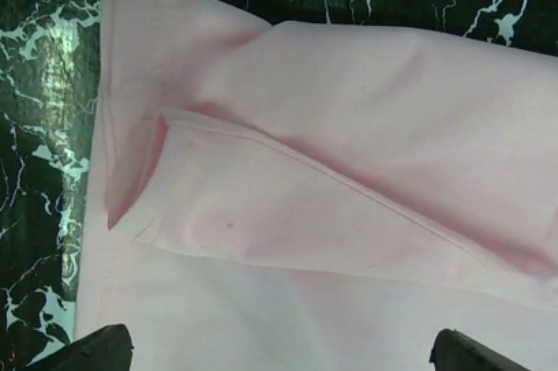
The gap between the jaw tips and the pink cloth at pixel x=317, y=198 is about 101 millimetres.
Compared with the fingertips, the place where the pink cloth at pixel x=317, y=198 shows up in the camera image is higher.
